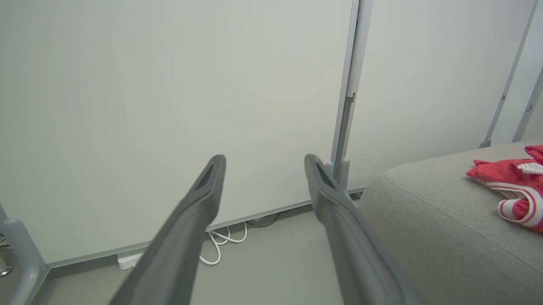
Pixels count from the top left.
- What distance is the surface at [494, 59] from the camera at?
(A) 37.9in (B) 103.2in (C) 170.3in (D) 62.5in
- A
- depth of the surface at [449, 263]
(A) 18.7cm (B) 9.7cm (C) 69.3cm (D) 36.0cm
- D
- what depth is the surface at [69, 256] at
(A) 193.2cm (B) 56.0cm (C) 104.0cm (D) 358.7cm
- B
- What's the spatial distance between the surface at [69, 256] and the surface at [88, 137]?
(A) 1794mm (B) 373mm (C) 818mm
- B
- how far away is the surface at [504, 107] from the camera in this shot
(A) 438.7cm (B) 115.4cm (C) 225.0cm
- B
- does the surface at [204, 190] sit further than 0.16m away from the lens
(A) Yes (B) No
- B
